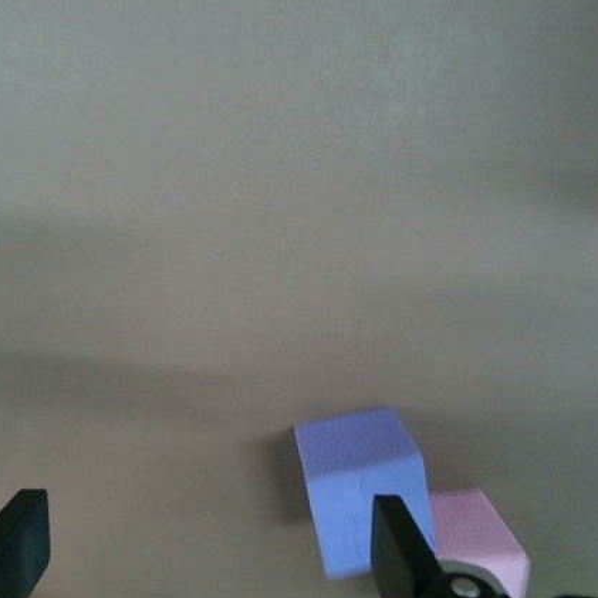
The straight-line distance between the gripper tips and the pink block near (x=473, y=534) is 20.4 cm.
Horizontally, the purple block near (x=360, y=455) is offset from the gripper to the right.
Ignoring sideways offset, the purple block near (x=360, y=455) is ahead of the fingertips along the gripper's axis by 11.0 cm.
